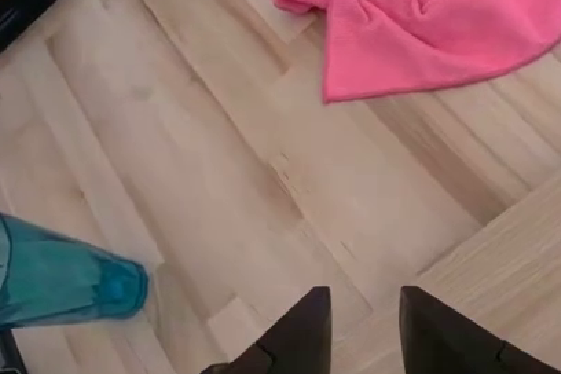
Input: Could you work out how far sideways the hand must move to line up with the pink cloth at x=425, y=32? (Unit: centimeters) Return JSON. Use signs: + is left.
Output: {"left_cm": -7.5}
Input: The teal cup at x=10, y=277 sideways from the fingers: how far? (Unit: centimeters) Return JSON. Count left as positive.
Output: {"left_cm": 22.4}
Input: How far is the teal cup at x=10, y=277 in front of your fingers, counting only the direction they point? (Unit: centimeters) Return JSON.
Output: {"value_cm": 16.9}
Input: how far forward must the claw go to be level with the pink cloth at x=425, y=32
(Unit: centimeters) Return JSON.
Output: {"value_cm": 34.0}
